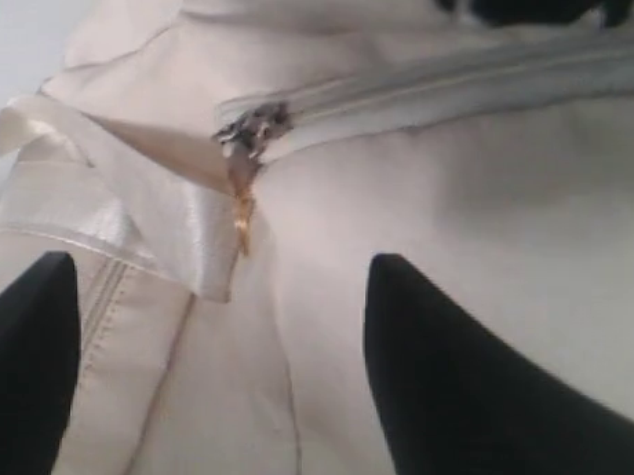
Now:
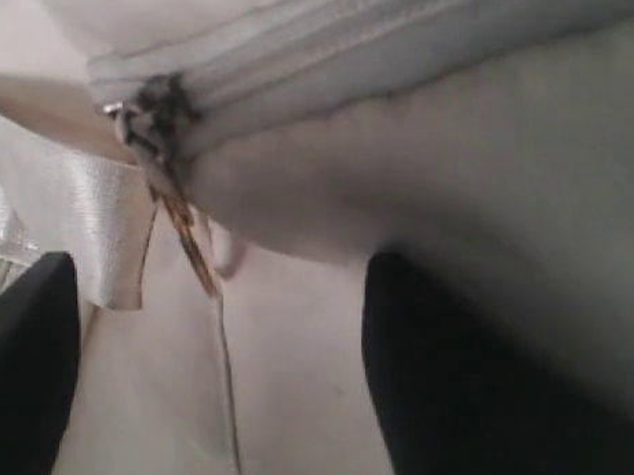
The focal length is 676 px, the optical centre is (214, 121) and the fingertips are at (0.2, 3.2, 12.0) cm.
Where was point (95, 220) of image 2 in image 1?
[201, 233]
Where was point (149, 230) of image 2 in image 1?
[238, 243]
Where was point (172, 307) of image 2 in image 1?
[252, 301]
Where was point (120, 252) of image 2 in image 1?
[217, 257]
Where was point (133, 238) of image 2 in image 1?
[226, 248]
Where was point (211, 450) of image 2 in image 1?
[273, 401]
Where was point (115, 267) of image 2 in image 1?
[212, 268]
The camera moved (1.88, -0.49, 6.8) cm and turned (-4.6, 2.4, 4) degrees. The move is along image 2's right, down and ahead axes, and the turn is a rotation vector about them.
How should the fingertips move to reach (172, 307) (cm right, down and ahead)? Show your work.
In image 1: (252, 301)
Lens distortion: small
With the camera's turn undone = (252, 301) rotated by (4.6, -2.4, -4) degrees = (234, 242)
Shift in y = 242 - 307 = -65 px
Pixels from centre = 242 - 121 = 121 px
Depth = (focal length * move down - pixels from centre * move ahead) / shift = (676 * (-0.49) - 121 * 6.8) / (-65) = (-331.24 - 822.8) / (-65) = -1154.04 / (-65) = 17.8 cm
Right of the camera = (x - centre x) * depth / focal length = (172 - 214) * 17.8 / 676 = -1.1 cm
Down from the camera = (y - centre y) * depth / focal length = (307 - 121) * 17.8 / 676 = 4.9 cm
Offset = (right, down, depth) - fingertips = (-1.1, 4.9, 17.8) - (0.2, 3.2, 12.0) = (-1.3, 1.7, 5.8) cm
Between the fingers? no
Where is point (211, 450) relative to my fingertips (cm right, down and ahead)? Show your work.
In image 1: (273, 401)
Lens distortion: small
With the camera's turn undone = (273, 401) rotated by (4.6, -2.4, -4) degrees = (260, 335)
Shift in y = 335 - 450 = -115 px
Pixels from centre = 335 - 121 = 214 px
Depth = (focal length * move down - pixels from centre * move ahead) / shift = (676 * (-0.49) - 214 * 6.8) / (-115) = (-331.24 - 1455.2) / (-115) = -1786.44 / (-115) = 15.5 cm
Right of the camera = (x - centre x) * depth / focal length = (211 - 214) * 15.5 / 676 = -0.1 cm
Down from the camera = (y - centre y) * depth / focal length = (450 - 121) * 15.5 / 676 = 7.5 cm
Offset = (right, down, depth) - fingertips = (-0.1, 7.5, 15.5) - (0.2, 3.2, 12.0) = (-0.3, 4.3, 3.5) cm
Between the fingers? no
